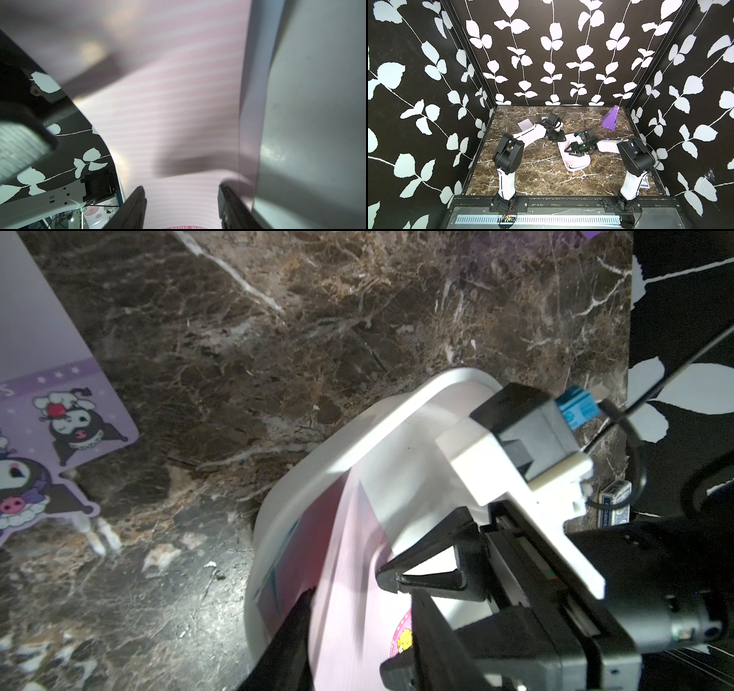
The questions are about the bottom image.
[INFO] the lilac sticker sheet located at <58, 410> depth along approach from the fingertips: 36 millimeters
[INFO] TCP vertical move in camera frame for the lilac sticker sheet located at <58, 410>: up
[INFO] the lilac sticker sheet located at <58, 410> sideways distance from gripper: 120 millimeters left
